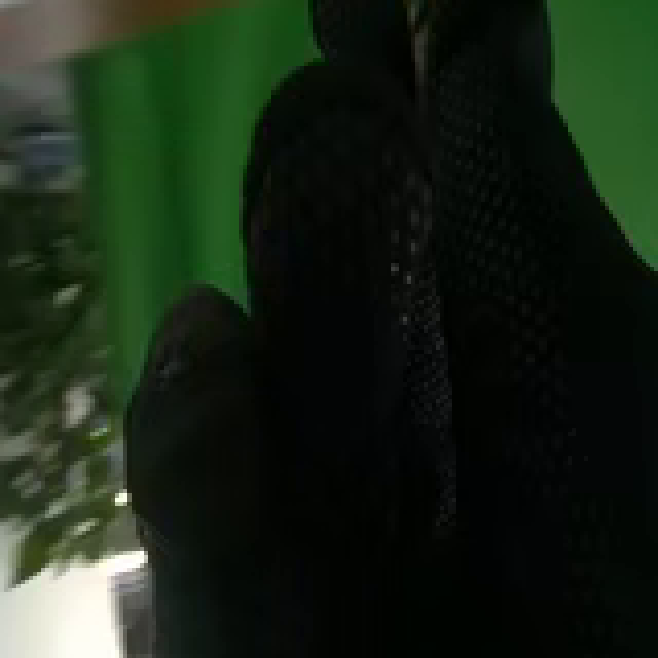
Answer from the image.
What's the distance from my viewpoint to the spot at pixel (14,117), in meters? Just the number.
Answer: 2.47
How do the leafy plant at (43,343) and the spot at pixel (34,34) compare, which is closer to the camera?
Answer: spot at pixel (34,34)
What distance separates the spot at pixel (602,96) from the camera, in meters? Just the number.
Answer: 1.02
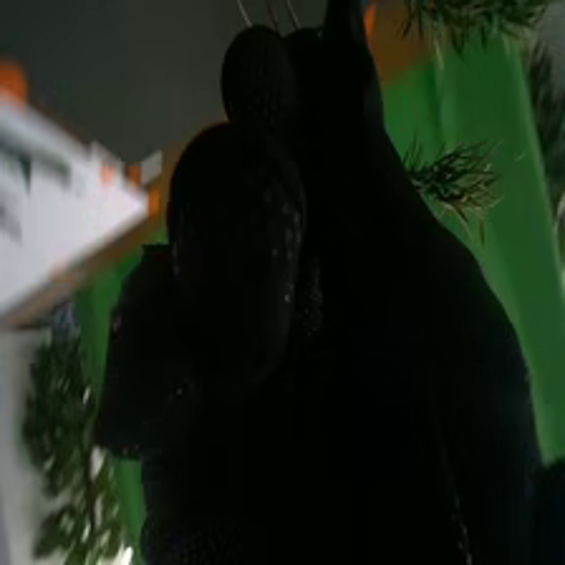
What's the distance from my viewpoint to the spot at pixel (94,538), in meters? Just the number.
Answer: 2.45
How do the spot at pixel (513,218) and the spot at pixel (59,432) compare, which is closer to the camera?
Answer: spot at pixel (513,218)
What distance separates the spot at pixel (61,535) from the camera, in meters? Just the number.
Answer: 2.35
